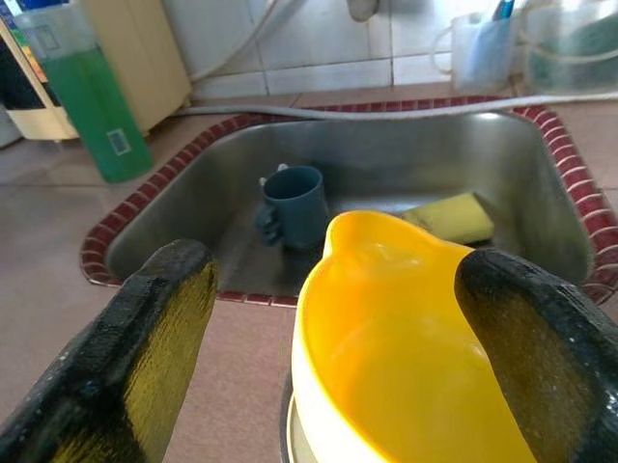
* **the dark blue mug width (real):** 8 centimetres
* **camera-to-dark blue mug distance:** 50 centimetres
